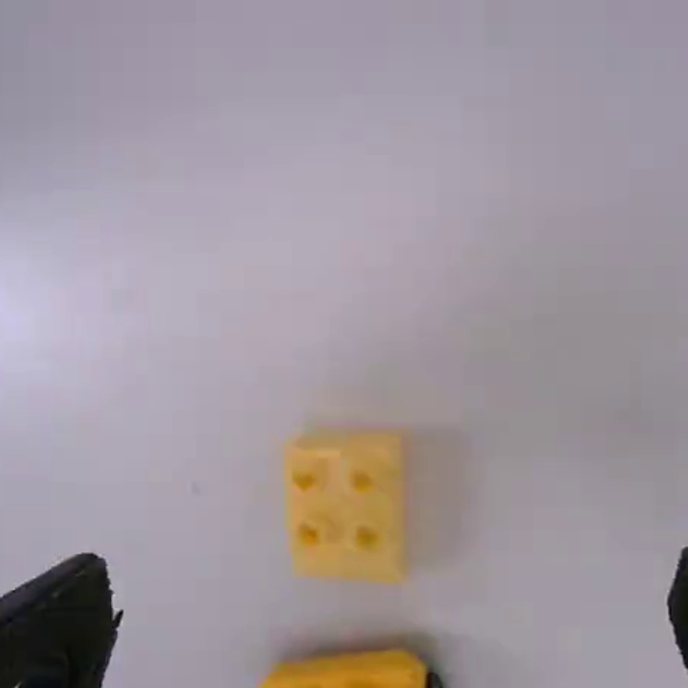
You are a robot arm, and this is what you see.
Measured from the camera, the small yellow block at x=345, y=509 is 0.17 meters away.
